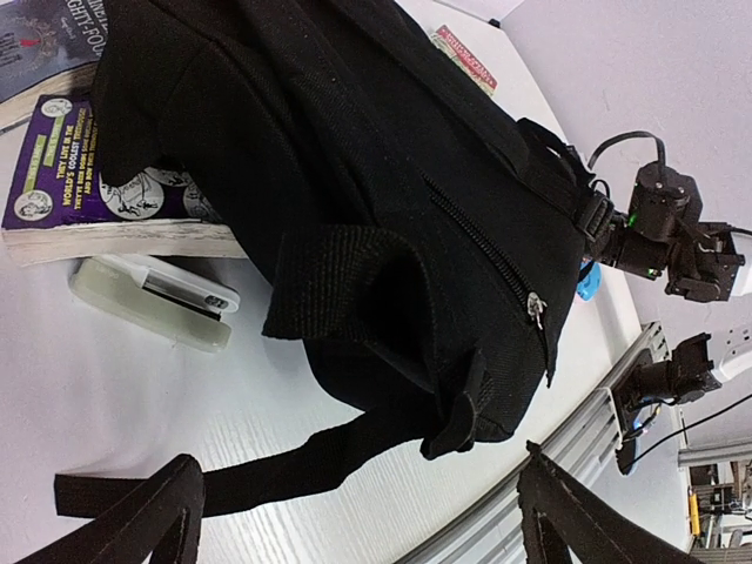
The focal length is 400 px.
Question: Looking from the purple book at (81, 165) in the image, is the loose black strap at (295, 470) up or down?
Answer: Down

Question: Which direction, right or left, would a robot push the purple book at (81, 165) to get it to the loose black strap at (295, 470)?
Answer: Right

